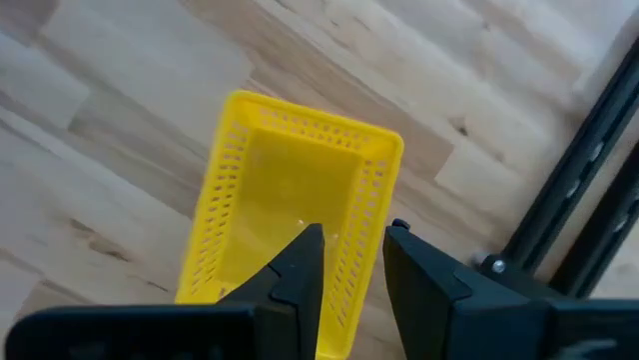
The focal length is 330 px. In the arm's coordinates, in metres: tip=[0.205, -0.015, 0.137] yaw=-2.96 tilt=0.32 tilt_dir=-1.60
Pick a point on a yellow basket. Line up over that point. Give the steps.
Yellow basket: pixel (290, 200)
Spot straight below the gripper: (326, 194)
Offset right in the picture ≈ -0.028 m
Offset up in the picture ≈ -0.005 m
Picture right, in the arm's axes = (cos(yaw), sin(yaw)) = (cos(-2.96), sin(-2.96)) = (-0.984, -0.181)
Picture up, in the arm's axes = (-sin(yaw), cos(yaw)) = (0.181, -0.984)
Move = offset right × picture right + offset up × picture up = -0.028 × (-0.984, -0.181) + (-0.005) × (0.181, -0.984) = (0.027, 0.010) m
Target = tip + move = (0.205, -0.015) + (0.027, 0.010) = (0.232, -0.005) m
Distance to move = √(0.027² + 0.010²) = 0.029 m
Already lined up (within 0.02 m)? 0.029 ≥ 0.02, so no
